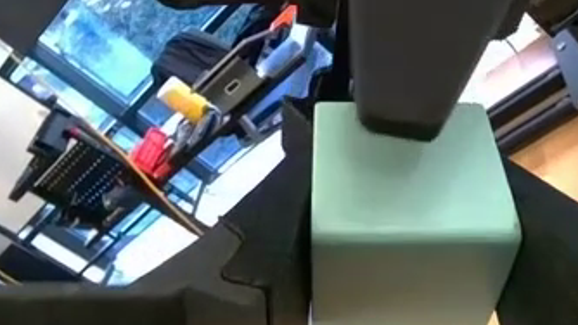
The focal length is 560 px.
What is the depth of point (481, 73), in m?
0.753
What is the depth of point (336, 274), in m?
0.085
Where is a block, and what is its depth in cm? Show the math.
Position in the image: (414, 229)
Edges: (312, 216), (516, 216)
Apparent size = 516 - 312 = 204 px
Real size ≈ 2.9 cm
Distance = focal length × real size / apparent size = 560 × 2.9 / 204 = 8.0 cm
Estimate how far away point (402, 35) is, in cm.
9.3
